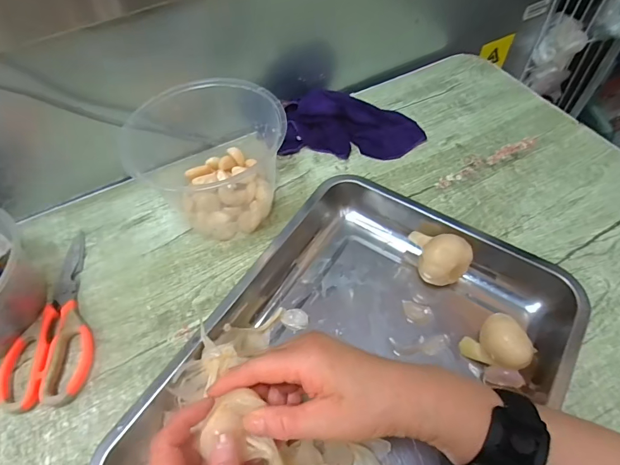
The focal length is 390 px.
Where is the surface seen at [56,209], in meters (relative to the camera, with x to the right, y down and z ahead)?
(-0.343, -0.031, 0.534)

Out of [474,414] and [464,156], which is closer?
[474,414]

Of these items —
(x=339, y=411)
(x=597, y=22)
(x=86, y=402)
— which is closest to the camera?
(x=339, y=411)

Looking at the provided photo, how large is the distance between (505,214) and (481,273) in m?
0.102

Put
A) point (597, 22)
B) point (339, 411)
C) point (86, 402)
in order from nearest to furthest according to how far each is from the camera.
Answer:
point (339, 411) < point (86, 402) < point (597, 22)

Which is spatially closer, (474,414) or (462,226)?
(474,414)

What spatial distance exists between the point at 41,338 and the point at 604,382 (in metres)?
0.554

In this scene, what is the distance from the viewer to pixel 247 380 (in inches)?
11.06

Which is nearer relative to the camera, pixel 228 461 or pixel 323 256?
pixel 228 461

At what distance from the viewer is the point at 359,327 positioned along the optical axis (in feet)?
1.334

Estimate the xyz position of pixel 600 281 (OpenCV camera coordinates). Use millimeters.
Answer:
(316, 54, 429)

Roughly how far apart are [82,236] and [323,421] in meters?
0.400

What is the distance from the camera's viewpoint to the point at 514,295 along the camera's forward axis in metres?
0.411

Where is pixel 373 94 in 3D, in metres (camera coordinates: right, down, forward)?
(0.102, -0.219, 0.626)

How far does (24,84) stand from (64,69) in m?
0.117

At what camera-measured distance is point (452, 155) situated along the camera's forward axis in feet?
1.789

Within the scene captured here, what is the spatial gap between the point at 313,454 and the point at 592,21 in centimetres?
105.0

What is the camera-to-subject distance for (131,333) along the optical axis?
1.361 feet

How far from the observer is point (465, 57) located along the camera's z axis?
0.677 metres

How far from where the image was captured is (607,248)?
0.449 meters

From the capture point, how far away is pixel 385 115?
583 millimetres

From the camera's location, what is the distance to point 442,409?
257 mm

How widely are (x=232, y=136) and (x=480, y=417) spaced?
493mm
